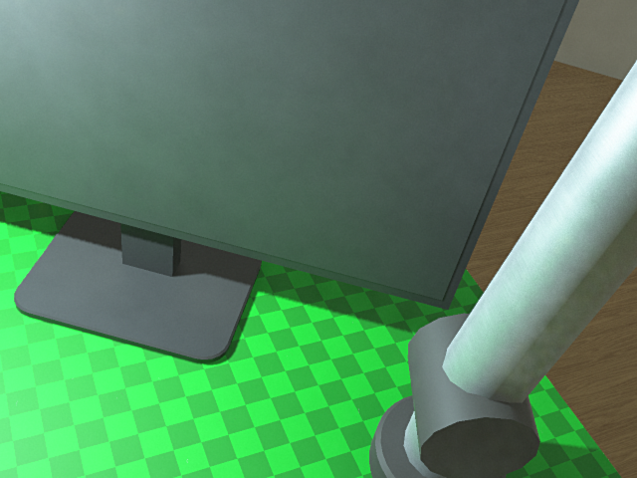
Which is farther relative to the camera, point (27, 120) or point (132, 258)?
point (132, 258)

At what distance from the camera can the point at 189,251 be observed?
0.79m

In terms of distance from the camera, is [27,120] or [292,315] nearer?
[27,120]

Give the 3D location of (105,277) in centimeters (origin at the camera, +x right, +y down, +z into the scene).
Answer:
(-22.0, 3.9, 74.1)

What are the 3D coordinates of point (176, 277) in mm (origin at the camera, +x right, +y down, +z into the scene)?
(-149, 40, 756)

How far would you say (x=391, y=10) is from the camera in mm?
509

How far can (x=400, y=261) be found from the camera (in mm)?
661

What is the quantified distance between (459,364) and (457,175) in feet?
0.51

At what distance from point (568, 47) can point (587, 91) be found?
0.667ft

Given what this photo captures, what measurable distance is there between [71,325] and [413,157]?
366 millimetres

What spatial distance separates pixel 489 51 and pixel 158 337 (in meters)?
0.40

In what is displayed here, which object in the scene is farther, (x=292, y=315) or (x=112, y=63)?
(x=292, y=315)

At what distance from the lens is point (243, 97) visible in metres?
0.58

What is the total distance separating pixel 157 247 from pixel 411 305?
0.922 feet

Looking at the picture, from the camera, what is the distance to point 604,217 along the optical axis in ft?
1.34

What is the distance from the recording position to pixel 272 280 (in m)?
0.79

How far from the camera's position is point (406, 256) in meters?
0.66

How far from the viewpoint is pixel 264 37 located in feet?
1.78

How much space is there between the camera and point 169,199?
2.201 ft

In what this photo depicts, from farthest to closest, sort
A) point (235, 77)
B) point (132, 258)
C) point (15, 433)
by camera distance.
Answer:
1. point (132, 258)
2. point (15, 433)
3. point (235, 77)

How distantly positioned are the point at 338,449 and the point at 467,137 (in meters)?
0.30

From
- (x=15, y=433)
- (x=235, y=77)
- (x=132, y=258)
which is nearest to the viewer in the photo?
(x=235, y=77)

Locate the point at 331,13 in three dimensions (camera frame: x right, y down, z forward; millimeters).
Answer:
(10, -163, 520)
